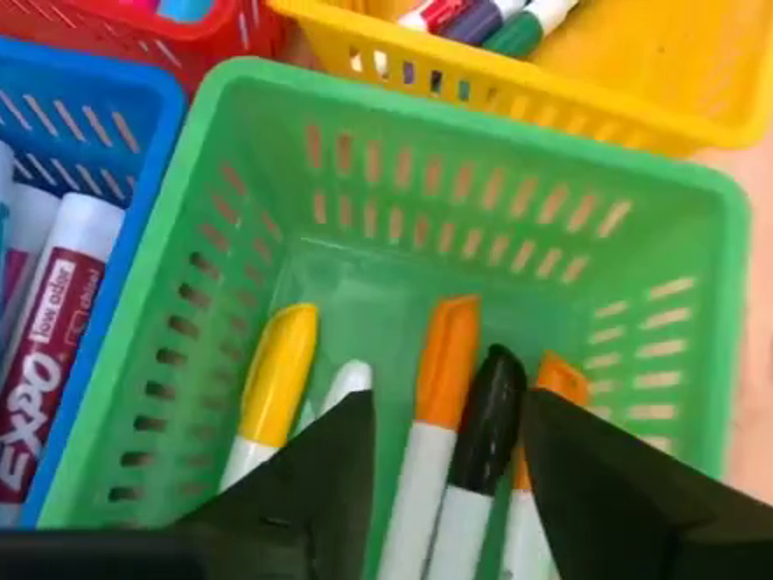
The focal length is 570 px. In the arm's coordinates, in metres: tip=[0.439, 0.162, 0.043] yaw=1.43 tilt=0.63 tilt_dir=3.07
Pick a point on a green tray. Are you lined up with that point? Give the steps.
Green tray: pixel (361, 200)
Going straight down, the gripper lands at: (450, 432)
Gap right in the image ~ -0.021 m
Gap up in the image ~ 0.058 m
Image right, in the arm's axes = (cos(yaw), sin(yaw)) = (cos(1.43), sin(1.43)) = (0.140, 0.990)
Image up, in the arm's axes = (-sin(yaw), cos(yaw)) = (-0.990, 0.140)
Move = gap right * image right + gap up * image up = -0.021 * (0.140, 0.990) + 0.058 * (-0.990, 0.140) = (-0.060, -0.013) m
Goal = tip + move = (0.439, 0.162) + (-0.060, -0.013) = (0.379, 0.149) m
Distance to move = sqrt((-0.060)**2 + (-0.013)**2) = 0.061 m
Lined up (within 0.02 m)? 0.061 >= 0.02, so no
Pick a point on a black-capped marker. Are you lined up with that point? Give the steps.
Black-capped marker: pixel (490, 420)
Going straight down, the gripper lands at: (450, 432)
Gap right in the image ~ 0.011 m
Gap up in the image ~ 0.003 m
Image right, in the arm's axes = (cos(yaw), sin(yaw)) = (cos(1.43), sin(1.43)) = (0.140, 0.990)
Image up, in the arm's axes = (-sin(yaw), cos(yaw)) = (-0.990, 0.140)
Move = gap right * image right + gap up * image up = 0.011 * (0.140, 0.990) + 0.003 * (-0.990, 0.140) = (-0.001, 0.011) m
Goal = tip + move = (0.439, 0.162) + (-0.001, 0.011) = (0.438, 0.173) m
Distance to move = sqrt((-0.001)**2 + 0.011**2) = 0.011 m
Lined up (within 0.02 m)? 0.011 < 0.02, so yes
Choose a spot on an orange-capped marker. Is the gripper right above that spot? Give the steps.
Orange-capped marker: pixel (525, 568)
Going straight down, the gripper lands at: (450, 432)
Gap right in the image ~ 0.018 m
Gap up in the image ~ -0.033 m
Image right, in the arm's axes = (cos(yaw), sin(yaw)) = (cos(1.43), sin(1.43)) = (0.140, 0.990)
Image up, in the arm's axes = (-sin(yaw), cos(yaw)) = (-0.990, 0.140)
Move = gap right * image right + gap up * image up = 0.018 * (0.140, 0.990) + (-0.033) * (-0.990, 0.140) = (0.035, 0.013) m
Goal = tip + move = (0.439, 0.162) + (0.035, 0.013) = (0.474, 0.175) m
Distance to move = sqrt(0.035**2 + 0.013**2) = 0.037 m
Lined up (within 0.02 m)? 0.037 >= 0.02, so no
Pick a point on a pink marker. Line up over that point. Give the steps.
Pink marker: pixel (90, 219)
Going straight down, the gripper lands at: (450, 432)
Gap right in the image ~ -0.095 m
Gap up in the image ~ 0.055 m
Image right, in the arm's axes = (cos(yaw), sin(yaw)) = (cos(1.43), sin(1.43)) = (0.140, 0.990)
Image up, in the arm's axes = (-sin(yaw), cos(yaw)) = (-0.990, 0.140)
Move = gap right * image right + gap up * image up = -0.095 * (0.140, 0.990) + 0.055 * (-0.990, 0.140) = (-0.068, -0.086) m
Goal = tip + move = (0.439, 0.162) + (-0.068, -0.086) = (0.371, 0.076) m
Distance to move = sqrt((-0.068)**2 + (-0.086)**2) = 0.110 m
Lined up before the move (within 0.02 m)? 0.110 >= 0.02, so no
